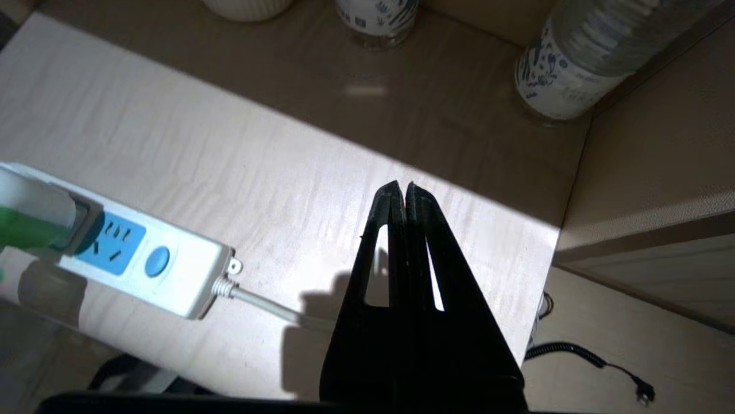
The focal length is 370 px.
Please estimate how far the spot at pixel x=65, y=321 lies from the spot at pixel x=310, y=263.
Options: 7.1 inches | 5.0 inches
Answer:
7.1 inches
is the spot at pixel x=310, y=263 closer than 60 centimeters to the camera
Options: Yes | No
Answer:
Yes
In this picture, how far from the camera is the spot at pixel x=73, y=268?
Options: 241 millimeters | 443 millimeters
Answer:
241 millimeters
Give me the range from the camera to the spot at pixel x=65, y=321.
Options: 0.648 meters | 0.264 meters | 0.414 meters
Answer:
0.264 meters
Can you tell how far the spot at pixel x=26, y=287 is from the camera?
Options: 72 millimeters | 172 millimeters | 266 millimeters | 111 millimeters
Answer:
266 millimeters
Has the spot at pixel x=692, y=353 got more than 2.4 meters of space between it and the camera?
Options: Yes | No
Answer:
No
